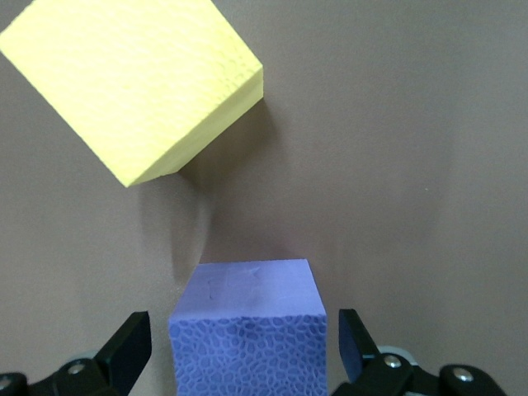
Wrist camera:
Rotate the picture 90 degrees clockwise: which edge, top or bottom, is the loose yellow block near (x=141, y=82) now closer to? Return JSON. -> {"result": "top"}
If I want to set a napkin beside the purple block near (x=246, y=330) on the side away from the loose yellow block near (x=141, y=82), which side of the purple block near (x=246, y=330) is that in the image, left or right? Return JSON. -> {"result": "right"}
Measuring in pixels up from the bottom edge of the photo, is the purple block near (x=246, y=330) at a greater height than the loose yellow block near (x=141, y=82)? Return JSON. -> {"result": "no"}
